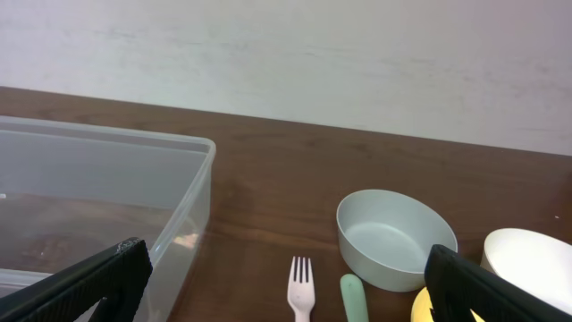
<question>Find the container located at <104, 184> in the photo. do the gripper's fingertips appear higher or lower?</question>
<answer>Lower</answer>
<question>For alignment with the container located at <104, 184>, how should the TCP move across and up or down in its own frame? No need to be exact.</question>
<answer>22 cm to the left, 10 cm down</answer>
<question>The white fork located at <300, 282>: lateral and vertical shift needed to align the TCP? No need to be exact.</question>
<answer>2 cm to the right, 16 cm down</answer>
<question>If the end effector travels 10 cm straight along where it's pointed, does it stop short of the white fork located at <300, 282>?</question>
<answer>Yes</answer>
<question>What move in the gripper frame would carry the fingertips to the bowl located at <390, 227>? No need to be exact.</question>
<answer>13 cm to the right, 15 cm down, 22 cm forward</answer>
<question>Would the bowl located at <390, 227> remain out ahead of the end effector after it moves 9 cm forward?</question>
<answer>Yes</answer>
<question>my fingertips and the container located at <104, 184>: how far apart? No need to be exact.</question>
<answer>34 cm</answer>
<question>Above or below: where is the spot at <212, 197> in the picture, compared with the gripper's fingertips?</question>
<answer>Above</answer>
